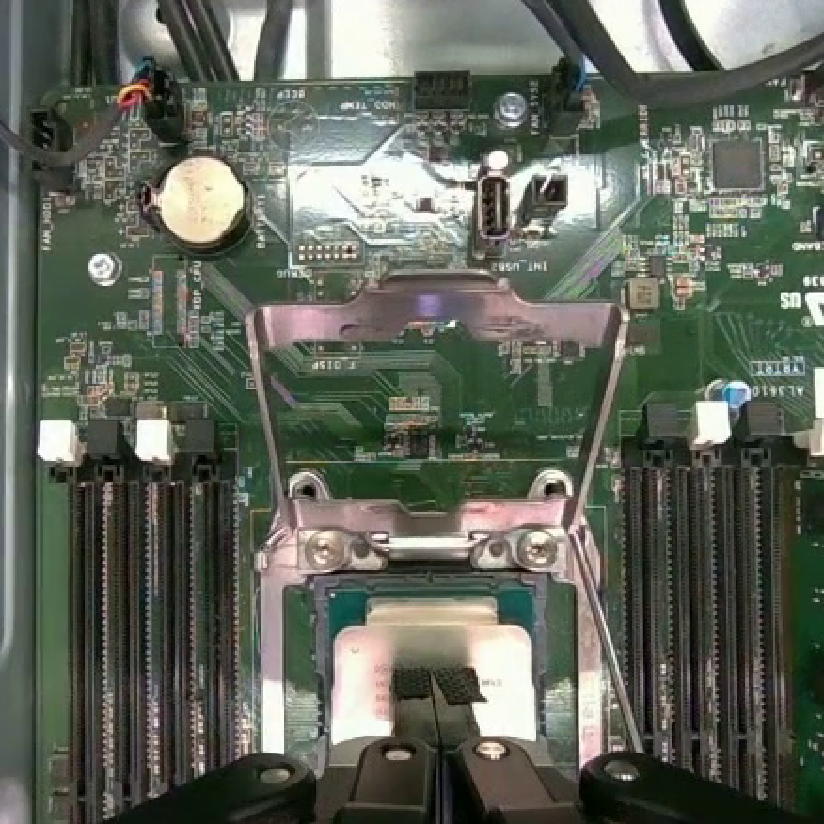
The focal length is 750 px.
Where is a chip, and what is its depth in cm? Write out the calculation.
Position in the image: (738, 170)
Endpoints: (712, 164), (762, 164)
Apparent size = 762 - 712 = 50 px
True size ≈ 1.2 cm
Depth = focal length × true size / apparent size = 750 × 1.2 / 50 = 18.0 cm
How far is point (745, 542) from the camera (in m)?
0.16
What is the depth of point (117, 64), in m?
0.19
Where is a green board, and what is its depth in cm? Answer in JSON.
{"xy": [429, 420], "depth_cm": 17.0}
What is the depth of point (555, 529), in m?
0.17
